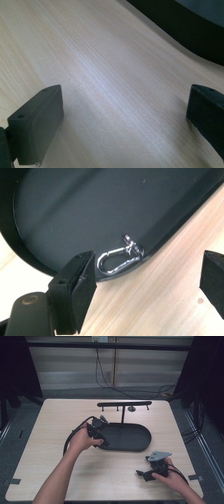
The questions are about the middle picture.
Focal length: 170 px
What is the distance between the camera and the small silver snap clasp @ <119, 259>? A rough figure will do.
roughly 0.18 meters
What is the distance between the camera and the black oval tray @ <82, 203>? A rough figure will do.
roughly 0.18 meters
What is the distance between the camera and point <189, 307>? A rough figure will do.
roughly 0.17 meters
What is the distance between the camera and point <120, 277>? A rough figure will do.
roughly 0.18 meters
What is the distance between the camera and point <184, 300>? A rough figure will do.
roughly 0.17 meters
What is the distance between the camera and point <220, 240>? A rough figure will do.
roughly 0.18 meters
